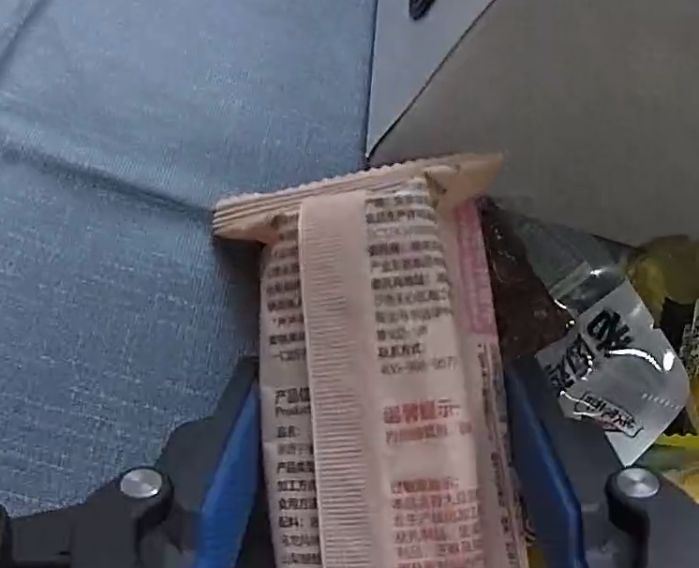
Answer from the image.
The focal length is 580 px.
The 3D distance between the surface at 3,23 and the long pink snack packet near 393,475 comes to 157 mm.
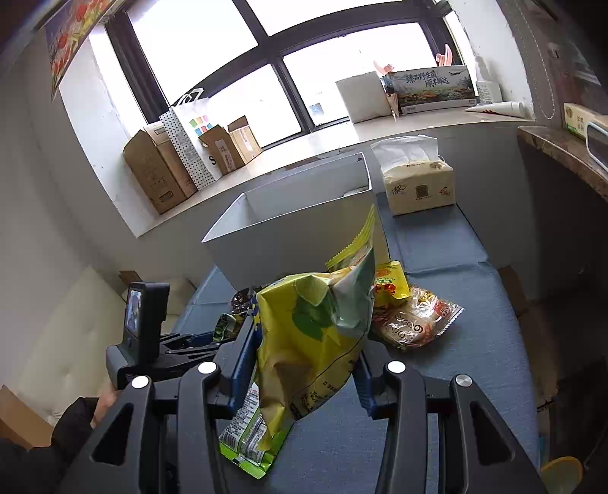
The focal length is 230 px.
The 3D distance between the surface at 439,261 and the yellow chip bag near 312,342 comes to 280 mm.
